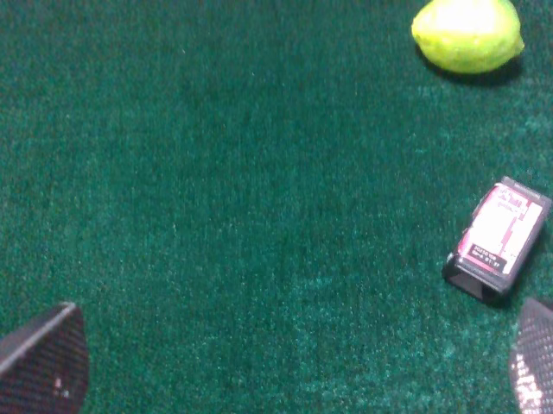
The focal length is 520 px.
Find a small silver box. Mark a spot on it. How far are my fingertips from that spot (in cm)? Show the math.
Where the fingertips would meet: pixel (295, 337), depth ≈ 12.4 cm
Small silver box: pixel (498, 239), depth ≈ 36.1 cm
Ahead = object depth − fingertip depth = 36.1 − 12.4 = 23.7 cm
Right of the fingertips ≈ 14.5 cm
Down from the fingertips ≈ -1.0 cm
Straight-line distance = √(ahead² + right² + down²) = √(23.7² + 14.5² + (-1.0)²) = 27.8 cm
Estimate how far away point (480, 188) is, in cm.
41.9
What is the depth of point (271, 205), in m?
0.408
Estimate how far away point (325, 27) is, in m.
0.466
